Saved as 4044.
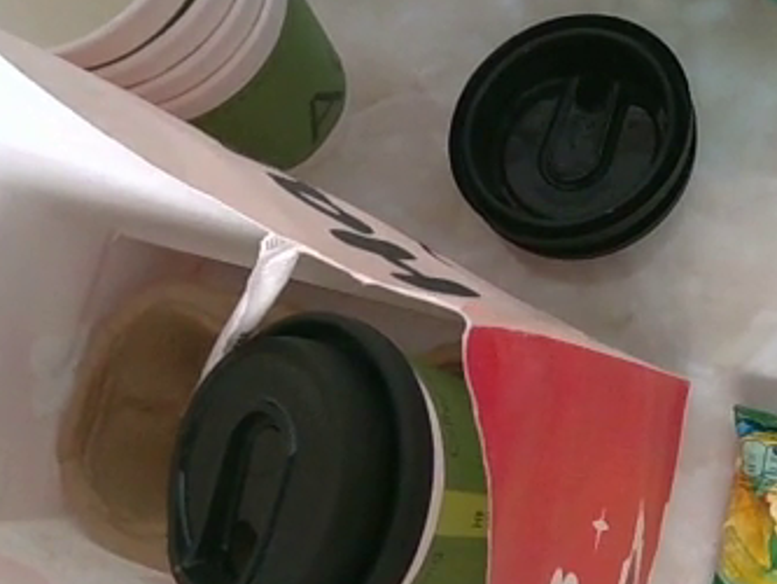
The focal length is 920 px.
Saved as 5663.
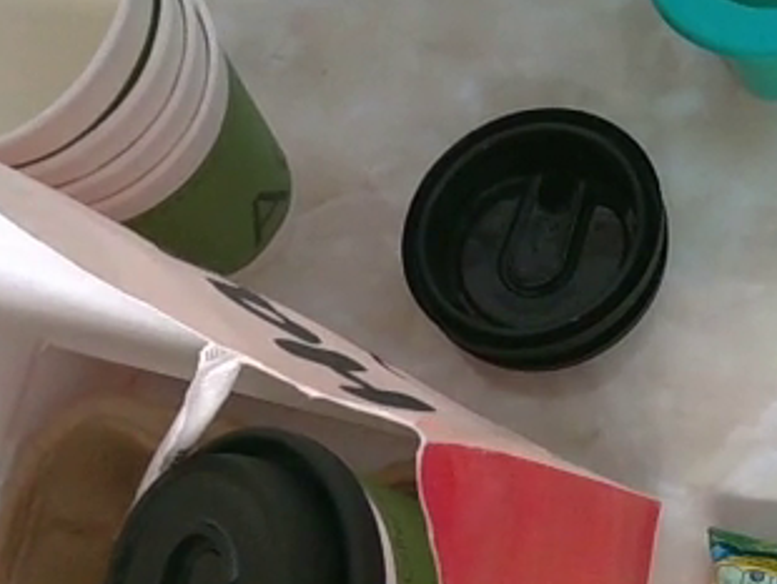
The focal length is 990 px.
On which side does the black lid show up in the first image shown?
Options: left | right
right
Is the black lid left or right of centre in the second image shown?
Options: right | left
right
